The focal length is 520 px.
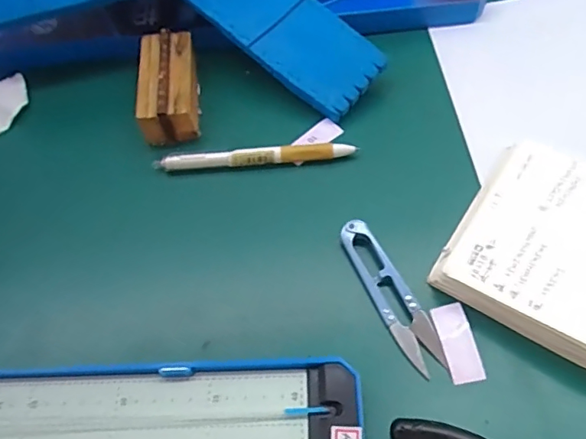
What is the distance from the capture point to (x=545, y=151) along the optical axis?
1.138 ft

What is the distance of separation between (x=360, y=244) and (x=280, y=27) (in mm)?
182

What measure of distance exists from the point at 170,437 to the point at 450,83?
1.059ft

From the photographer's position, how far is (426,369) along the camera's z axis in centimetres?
29.0

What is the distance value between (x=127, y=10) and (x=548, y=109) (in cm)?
34.2

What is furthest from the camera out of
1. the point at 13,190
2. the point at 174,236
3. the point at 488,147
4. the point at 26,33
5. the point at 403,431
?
the point at 174,236

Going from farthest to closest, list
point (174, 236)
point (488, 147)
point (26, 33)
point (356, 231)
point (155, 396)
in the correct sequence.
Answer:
point (174, 236)
point (26, 33)
point (488, 147)
point (356, 231)
point (155, 396)

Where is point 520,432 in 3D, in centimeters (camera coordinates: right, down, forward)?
(11.7, 10.9, 26.8)

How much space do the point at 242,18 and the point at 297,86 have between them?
0.222 ft

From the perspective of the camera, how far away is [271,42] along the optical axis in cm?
39.6

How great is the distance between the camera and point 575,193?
327mm

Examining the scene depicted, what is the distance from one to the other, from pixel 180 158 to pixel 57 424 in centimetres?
18.4

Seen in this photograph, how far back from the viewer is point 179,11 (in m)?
0.436

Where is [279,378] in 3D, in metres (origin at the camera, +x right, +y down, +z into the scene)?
(-0.007, 0.088, 0.288)

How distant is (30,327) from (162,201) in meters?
0.296

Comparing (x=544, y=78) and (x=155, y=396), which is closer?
(x=155, y=396)

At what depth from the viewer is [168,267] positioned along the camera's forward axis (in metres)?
0.857

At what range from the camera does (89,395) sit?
0.966 feet

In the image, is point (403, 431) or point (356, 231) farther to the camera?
point (356, 231)

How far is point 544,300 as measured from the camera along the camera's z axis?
0.940ft

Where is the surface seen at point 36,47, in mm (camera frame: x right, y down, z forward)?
(-209, -140, 426)

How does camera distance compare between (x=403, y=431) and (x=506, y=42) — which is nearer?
(x=403, y=431)

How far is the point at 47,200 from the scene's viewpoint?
598 millimetres
